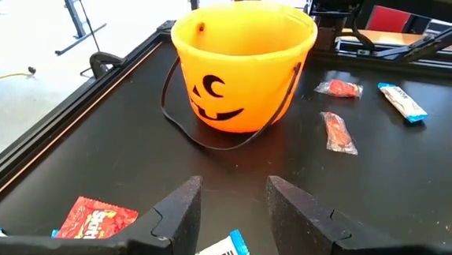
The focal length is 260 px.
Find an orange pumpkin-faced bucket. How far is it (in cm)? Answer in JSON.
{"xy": [242, 40], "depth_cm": 39.9}
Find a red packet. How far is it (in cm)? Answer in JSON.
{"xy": [98, 219], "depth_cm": 28.0}
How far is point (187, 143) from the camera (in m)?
0.37
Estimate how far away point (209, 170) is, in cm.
33.5
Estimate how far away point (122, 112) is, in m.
0.43
